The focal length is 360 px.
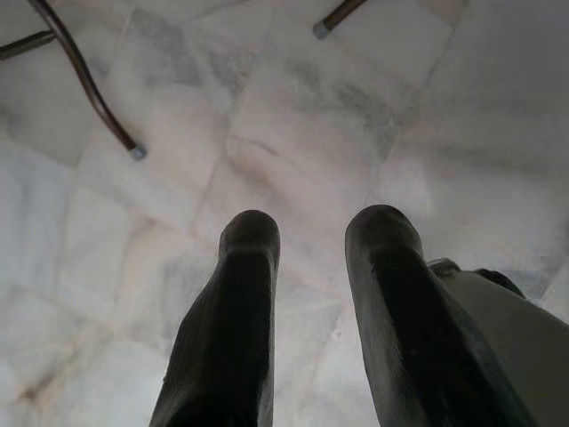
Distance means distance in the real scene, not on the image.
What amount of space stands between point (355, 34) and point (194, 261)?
0.481 metres

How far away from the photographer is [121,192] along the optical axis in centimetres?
69.2

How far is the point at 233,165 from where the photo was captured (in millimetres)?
644

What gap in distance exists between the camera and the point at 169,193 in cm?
67.1

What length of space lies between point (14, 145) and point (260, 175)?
0.534 m

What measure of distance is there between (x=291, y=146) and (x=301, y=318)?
0.298 m

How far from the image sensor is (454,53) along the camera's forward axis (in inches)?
22.56

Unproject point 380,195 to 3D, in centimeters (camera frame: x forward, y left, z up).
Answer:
(60.0, -15.5, 3.1)

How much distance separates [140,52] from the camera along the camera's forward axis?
2.204 feet

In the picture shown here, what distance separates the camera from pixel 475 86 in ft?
1.867

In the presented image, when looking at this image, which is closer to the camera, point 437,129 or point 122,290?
point 437,129

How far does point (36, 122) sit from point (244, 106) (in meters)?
0.447

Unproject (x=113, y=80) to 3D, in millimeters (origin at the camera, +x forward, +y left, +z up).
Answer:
(686, 325, 252)

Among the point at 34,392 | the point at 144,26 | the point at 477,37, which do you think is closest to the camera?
the point at 477,37

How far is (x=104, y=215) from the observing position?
70.3cm

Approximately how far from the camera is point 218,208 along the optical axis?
65.5 cm

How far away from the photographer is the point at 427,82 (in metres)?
0.581

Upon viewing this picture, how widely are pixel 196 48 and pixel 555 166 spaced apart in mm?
618

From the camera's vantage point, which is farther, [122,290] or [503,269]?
[122,290]

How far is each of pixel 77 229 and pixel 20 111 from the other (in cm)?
28.1

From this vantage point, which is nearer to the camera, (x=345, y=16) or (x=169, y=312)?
(x=345, y=16)

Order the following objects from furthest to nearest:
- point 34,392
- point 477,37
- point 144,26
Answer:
1. point 34,392
2. point 144,26
3. point 477,37

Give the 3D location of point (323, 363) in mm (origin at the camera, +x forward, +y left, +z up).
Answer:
(639, -64, -261)
